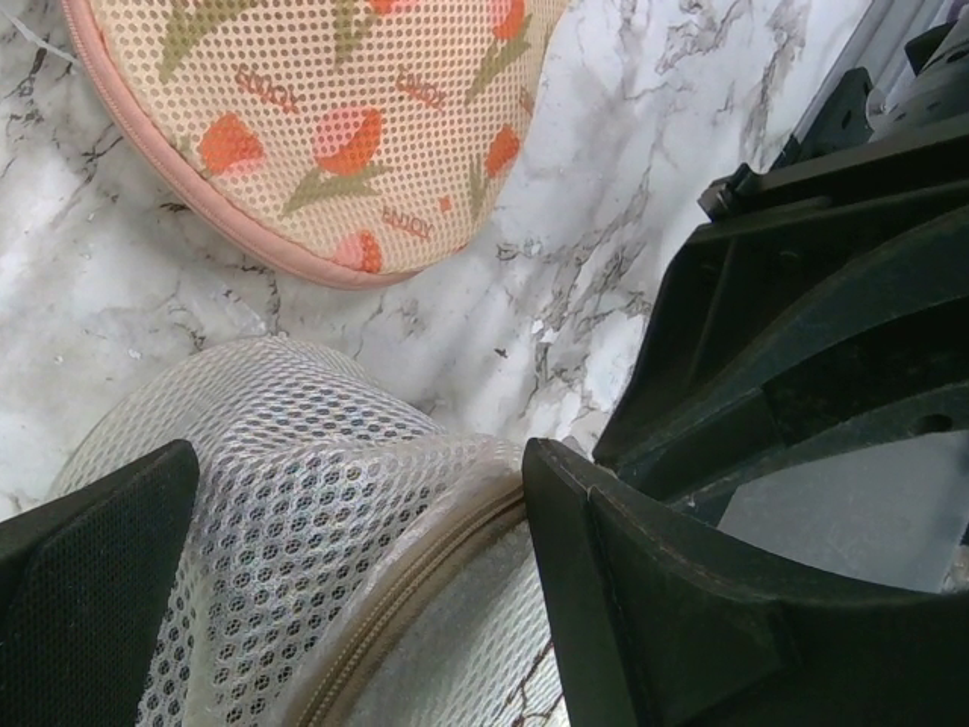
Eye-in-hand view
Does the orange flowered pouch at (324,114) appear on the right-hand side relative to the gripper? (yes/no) No.
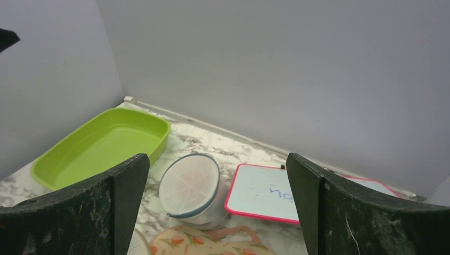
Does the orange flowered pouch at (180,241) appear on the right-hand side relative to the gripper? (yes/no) No.
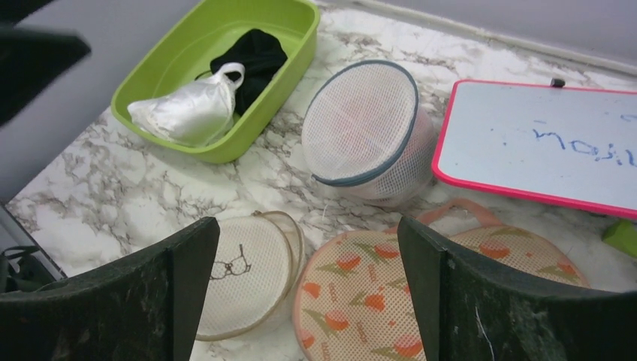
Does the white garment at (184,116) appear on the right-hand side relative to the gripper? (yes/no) No.
